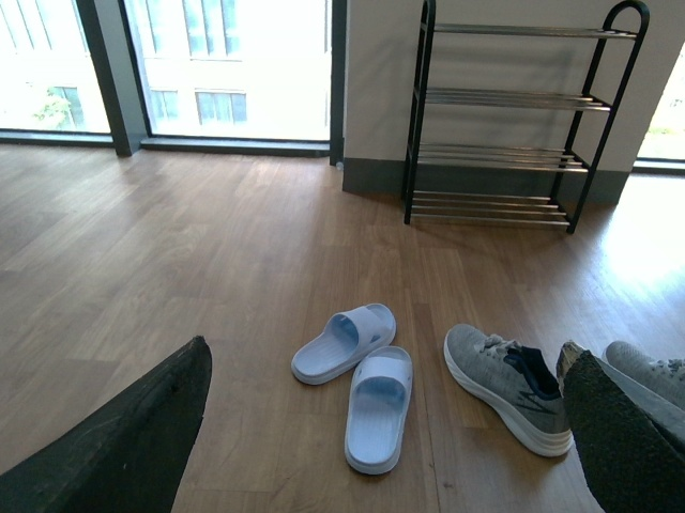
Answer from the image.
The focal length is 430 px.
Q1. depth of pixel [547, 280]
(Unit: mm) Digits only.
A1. 980

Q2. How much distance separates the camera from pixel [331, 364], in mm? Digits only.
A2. 728

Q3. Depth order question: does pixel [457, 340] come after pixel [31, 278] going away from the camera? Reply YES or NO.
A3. NO

